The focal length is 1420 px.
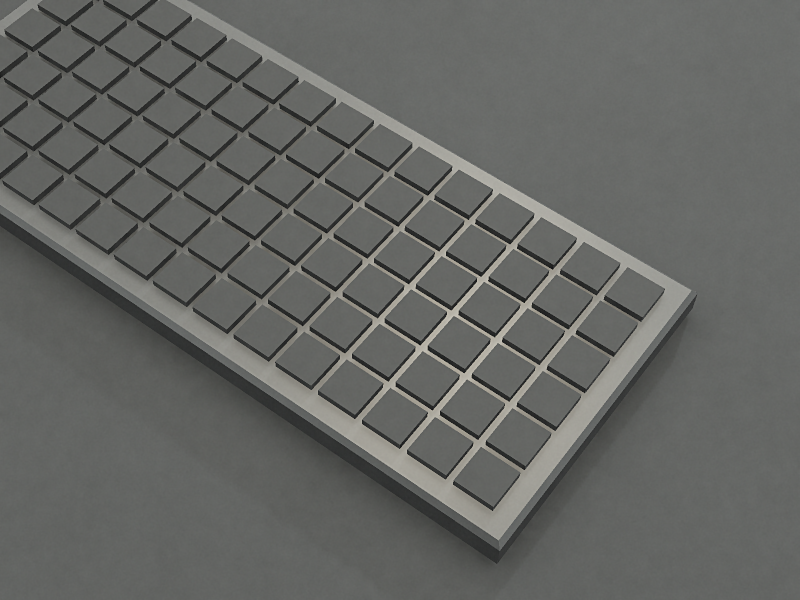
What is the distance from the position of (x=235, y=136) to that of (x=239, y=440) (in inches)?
5.03

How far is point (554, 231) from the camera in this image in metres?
0.53

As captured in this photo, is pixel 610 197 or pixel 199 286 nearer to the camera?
pixel 199 286

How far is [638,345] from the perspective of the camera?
1.665ft

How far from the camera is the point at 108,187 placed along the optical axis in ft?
1.76

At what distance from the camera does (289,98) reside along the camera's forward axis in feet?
1.86

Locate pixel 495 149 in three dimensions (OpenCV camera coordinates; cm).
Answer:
(3.9, -6.1, 57.7)

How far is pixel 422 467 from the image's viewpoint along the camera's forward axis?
47.6 cm

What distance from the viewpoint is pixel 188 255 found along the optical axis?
20.62 inches

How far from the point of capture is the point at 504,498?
47.1 cm

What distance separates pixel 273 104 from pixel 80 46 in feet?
0.28

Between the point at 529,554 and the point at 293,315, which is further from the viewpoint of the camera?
the point at 293,315

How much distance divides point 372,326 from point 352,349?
1.2 cm

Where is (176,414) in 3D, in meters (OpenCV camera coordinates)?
(-0.079, 0.040, 0.501)

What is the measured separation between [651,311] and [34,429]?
0.22 meters

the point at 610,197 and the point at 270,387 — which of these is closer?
the point at 270,387

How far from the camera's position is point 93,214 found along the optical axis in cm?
53.0
